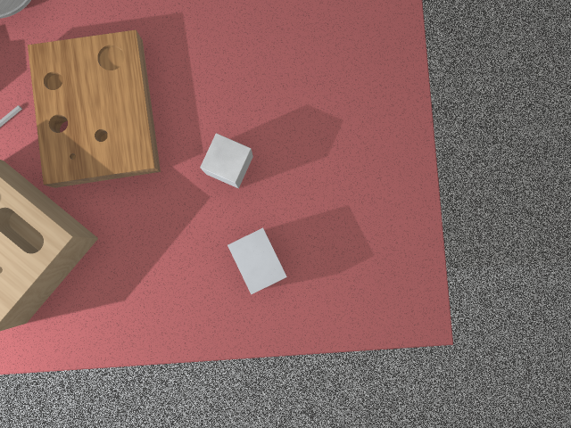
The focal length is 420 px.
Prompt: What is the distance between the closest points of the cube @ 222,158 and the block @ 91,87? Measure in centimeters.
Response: Around 6.9 cm.

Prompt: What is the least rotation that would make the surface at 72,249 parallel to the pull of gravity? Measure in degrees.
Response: Around 0°.

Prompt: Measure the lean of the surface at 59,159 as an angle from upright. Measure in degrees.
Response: Around 90°.

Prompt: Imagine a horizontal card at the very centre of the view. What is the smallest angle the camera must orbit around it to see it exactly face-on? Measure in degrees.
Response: Around 5°.

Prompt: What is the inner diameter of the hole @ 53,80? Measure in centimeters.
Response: Around 2.8 cm.

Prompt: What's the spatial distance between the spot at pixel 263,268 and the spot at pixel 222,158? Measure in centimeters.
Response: Around 16.3 cm.

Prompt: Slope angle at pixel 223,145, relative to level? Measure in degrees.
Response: Around 0°.

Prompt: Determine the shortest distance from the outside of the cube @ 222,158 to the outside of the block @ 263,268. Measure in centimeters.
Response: Around 7.2 cm.

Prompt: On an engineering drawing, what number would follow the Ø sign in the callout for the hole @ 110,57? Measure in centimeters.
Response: Around 3.9 cm.

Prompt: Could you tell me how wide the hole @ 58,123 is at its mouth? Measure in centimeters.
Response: Around 2.7 cm.

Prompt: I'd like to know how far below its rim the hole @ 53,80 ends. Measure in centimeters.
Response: Around 1.0 cm.

